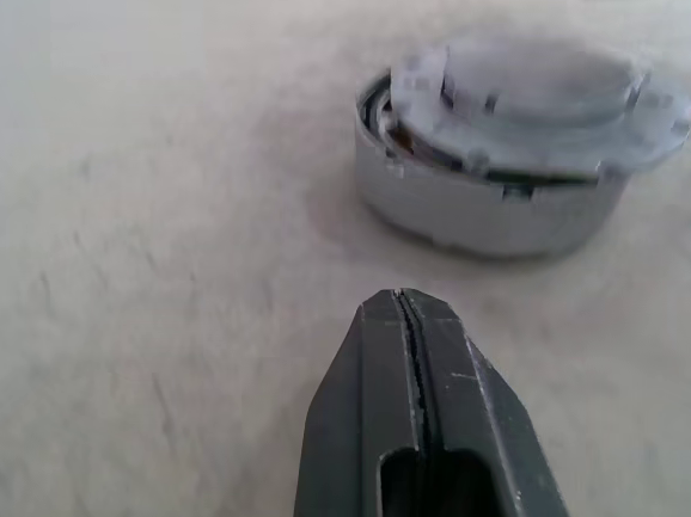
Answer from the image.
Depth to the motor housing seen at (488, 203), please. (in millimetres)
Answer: 113
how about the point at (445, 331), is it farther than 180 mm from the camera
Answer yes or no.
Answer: No
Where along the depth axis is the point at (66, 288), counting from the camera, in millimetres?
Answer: 123
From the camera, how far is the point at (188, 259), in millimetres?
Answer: 130
